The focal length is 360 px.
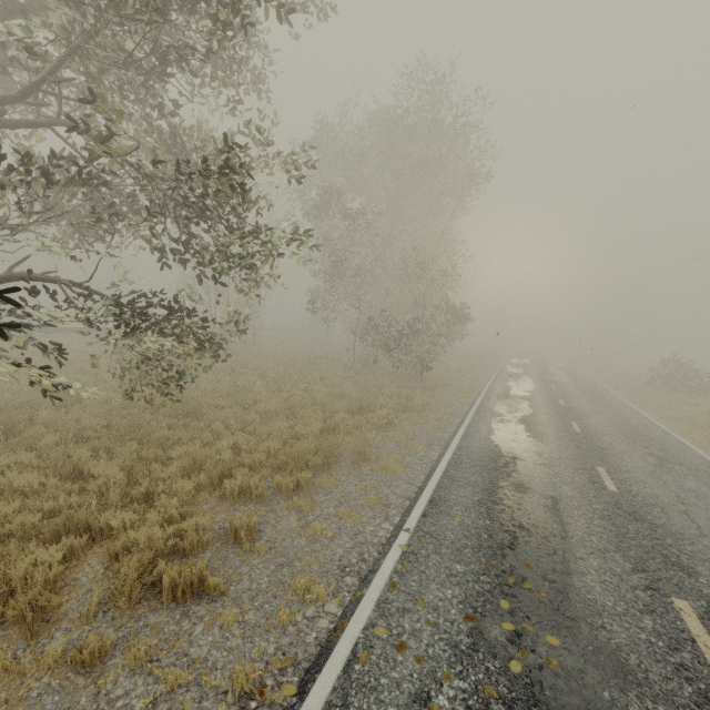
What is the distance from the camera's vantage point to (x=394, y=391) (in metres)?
16.8

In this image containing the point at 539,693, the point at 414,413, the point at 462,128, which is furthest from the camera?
the point at 462,128

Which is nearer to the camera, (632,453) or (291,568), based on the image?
(291,568)

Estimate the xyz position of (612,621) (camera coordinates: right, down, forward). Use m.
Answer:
(3.09, 3.19, 4.25)

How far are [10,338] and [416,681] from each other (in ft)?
25.9

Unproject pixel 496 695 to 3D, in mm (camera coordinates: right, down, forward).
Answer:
(1314, 3160, 3299)

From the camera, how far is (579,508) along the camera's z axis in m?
6.94

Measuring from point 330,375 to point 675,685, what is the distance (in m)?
16.7

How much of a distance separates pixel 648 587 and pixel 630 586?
0.81ft

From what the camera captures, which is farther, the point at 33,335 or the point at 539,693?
the point at 33,335

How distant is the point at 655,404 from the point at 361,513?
2270cm

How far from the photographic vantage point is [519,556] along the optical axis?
5.36 m

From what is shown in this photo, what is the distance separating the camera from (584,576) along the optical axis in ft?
16.4

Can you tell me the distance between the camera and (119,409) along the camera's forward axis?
1063 centimetres

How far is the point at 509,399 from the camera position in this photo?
17141 millimetres

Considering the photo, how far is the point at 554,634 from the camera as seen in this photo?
158 inches

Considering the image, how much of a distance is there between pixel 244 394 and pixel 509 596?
11907 millimetres

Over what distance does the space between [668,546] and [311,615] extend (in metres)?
5.99

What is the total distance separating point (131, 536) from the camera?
4.68 meters

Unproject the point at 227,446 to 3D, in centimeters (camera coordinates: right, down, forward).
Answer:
(-310, 223, 866)

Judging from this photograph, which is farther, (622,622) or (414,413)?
(414,413)

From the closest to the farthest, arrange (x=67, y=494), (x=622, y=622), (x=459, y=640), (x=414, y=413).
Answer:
(x=459, y=640), (x=622, y=622), (x=67, y=494), (x=414, y=413)

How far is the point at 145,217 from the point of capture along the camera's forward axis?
19.1 feet
